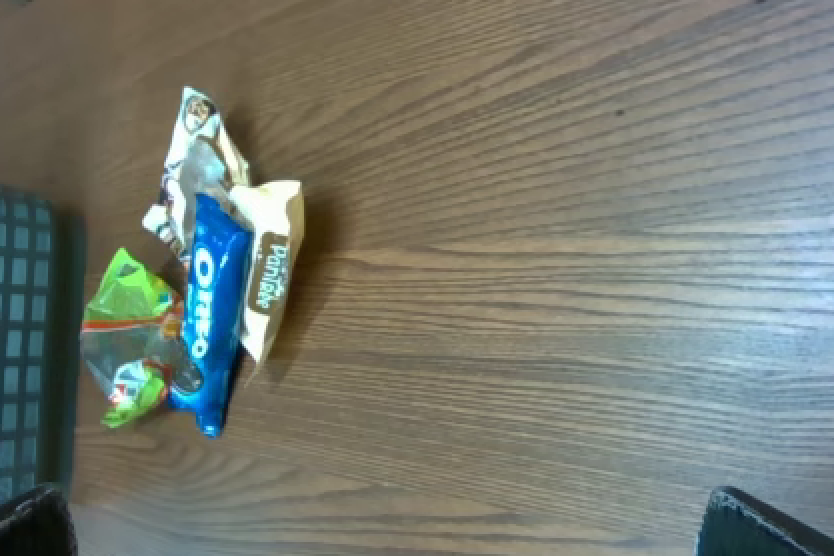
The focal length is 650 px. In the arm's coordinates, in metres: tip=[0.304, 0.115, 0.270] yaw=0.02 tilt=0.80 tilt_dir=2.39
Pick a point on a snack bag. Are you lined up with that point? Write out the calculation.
Snack bag: pixel (221, 241)
Where the gripper would land if lowered straight down: (722, 400)
Error right in the image ~ -0.313 m
Error up in the image ~ 0.100 m
Image right, in the arm's axes = (cos(yaw), sin(yaw)) = (cos(0.02), sin(0.02)) = (1.000, 0.020)
Image up, in the arm's axes = (-sin(yaw), cos(yaw)) = (-0.020, 1.000)
Move = error right * image right + error up * image up = -0.313 * (1.000, 0.020) + 0.100 * (-0.020, 1.000) = (-0.315, 0.094) m
Target = tip + move = (0.304, 0.115) + (-0.315, 0.094) = (-0.011, 0.209) m
Length of the move = sqrt((-0.315)**2 + 0.094**2) = 0.329 m
Lined up (within 0.02 m)? 0.329 >= 0.02, so no
